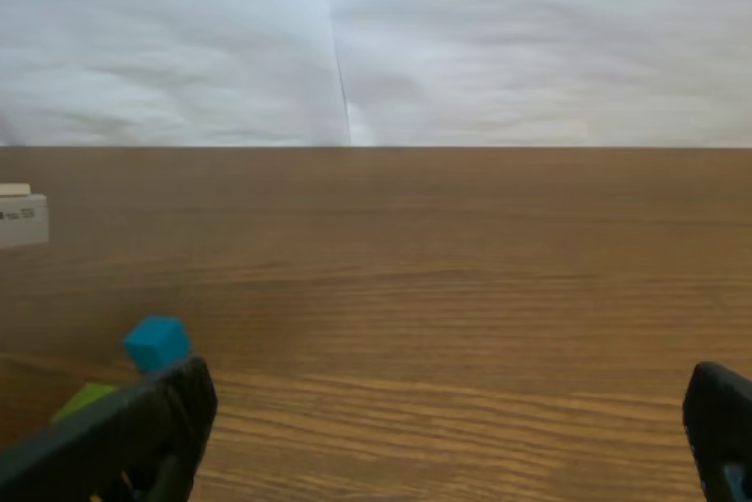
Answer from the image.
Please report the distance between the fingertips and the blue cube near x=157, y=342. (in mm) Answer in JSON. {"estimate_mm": 307}
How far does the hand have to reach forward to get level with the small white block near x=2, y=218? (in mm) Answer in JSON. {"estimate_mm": 124}
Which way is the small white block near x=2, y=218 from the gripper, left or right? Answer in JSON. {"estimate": "left"}
